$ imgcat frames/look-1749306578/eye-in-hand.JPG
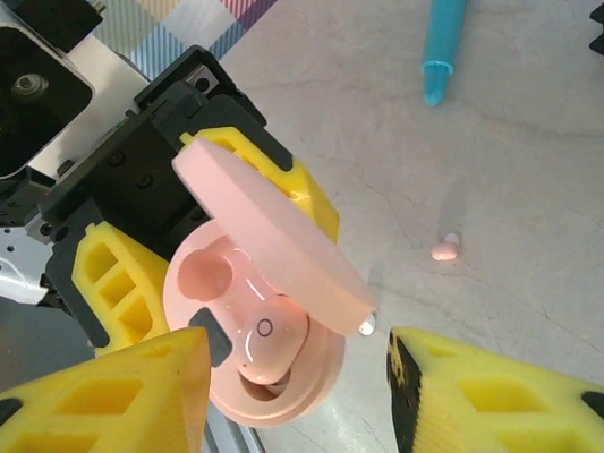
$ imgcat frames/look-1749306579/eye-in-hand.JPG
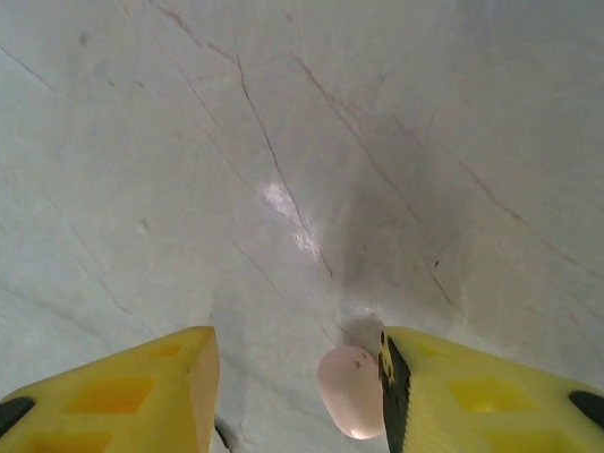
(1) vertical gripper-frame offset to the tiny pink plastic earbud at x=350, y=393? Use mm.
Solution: 16mm down
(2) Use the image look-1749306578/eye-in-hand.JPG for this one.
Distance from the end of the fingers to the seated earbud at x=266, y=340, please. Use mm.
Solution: 16mm
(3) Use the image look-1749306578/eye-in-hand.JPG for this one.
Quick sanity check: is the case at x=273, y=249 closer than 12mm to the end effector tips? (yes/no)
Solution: No
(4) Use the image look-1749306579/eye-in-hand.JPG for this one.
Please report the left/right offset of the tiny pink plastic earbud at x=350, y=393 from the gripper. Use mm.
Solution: 12mm to the right
